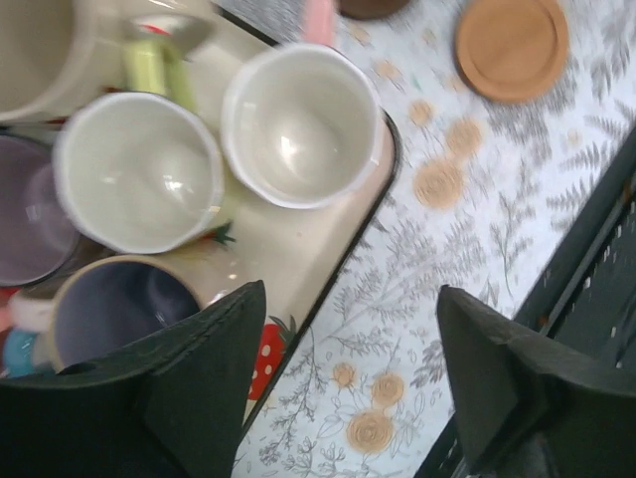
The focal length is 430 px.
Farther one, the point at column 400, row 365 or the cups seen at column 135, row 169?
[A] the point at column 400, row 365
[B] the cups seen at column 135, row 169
A
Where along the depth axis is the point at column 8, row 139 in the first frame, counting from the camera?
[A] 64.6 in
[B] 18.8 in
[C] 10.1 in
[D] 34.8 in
C
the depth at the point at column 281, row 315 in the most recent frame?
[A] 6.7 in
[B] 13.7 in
B
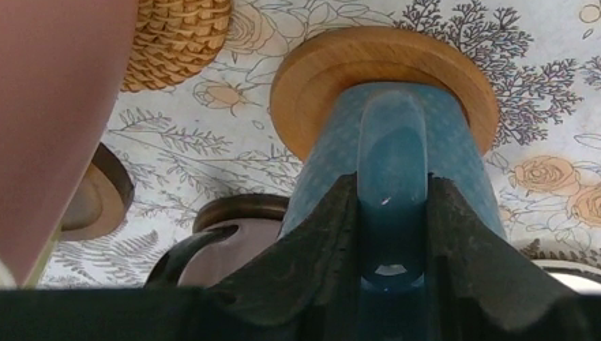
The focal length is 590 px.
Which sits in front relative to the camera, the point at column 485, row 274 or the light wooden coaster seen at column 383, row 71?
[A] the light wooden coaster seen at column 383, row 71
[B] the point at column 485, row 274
B
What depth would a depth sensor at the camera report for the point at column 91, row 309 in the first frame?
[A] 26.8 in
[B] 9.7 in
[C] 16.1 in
B
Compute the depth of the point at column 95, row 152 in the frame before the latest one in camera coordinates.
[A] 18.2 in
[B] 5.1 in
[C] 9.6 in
C
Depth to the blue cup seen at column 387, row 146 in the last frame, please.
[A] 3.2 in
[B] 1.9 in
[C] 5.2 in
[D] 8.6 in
C
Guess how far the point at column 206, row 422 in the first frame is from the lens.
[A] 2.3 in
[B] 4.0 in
B
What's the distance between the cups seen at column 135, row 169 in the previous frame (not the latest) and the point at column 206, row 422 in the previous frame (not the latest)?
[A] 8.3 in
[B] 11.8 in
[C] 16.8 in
A
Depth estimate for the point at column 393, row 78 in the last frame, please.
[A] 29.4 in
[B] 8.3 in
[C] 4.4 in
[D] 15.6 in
B
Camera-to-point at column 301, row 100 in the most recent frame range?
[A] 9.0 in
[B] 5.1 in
A
